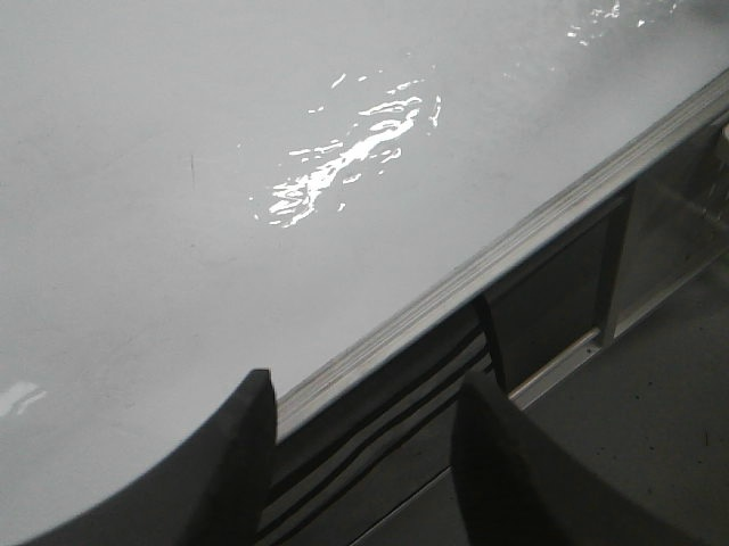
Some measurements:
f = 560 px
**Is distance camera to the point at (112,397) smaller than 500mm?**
yes

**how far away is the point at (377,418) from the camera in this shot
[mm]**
around 455mm

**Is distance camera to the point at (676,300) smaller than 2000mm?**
yes

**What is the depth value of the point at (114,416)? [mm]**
around 285mm

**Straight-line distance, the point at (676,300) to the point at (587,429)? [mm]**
around 329mm

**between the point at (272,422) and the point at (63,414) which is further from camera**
the point at (63,414)

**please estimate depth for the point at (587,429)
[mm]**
around 1056mm

